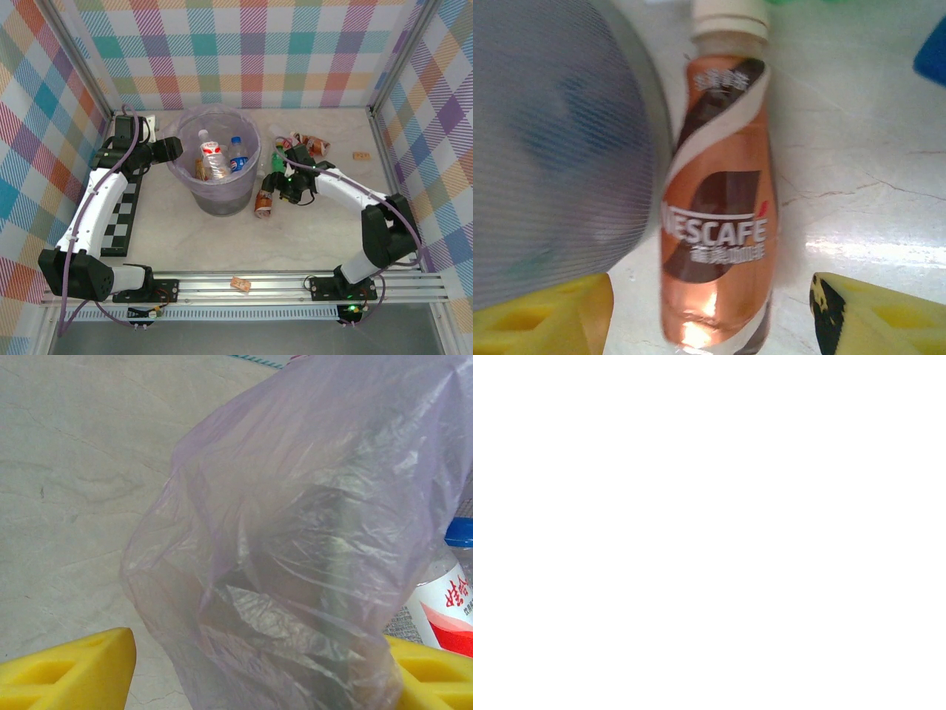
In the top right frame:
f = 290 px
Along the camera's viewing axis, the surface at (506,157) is 11 cm out.
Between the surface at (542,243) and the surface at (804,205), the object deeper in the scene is the surface at (804,205).
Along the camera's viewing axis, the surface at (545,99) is 13 cm out.
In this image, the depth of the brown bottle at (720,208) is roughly 11 cm.
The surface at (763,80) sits 12 cm from the camera.
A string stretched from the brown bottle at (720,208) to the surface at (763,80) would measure 5 cm.
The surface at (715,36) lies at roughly 11 cm from the camera.
